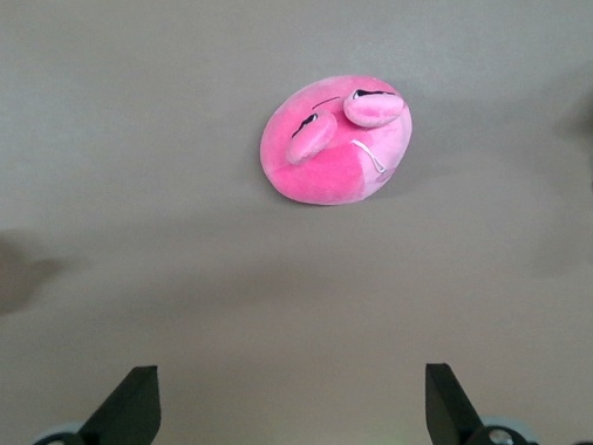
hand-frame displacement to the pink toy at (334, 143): 2.7 cm to the right, 9.0 cm up, 33.9 cm forward.
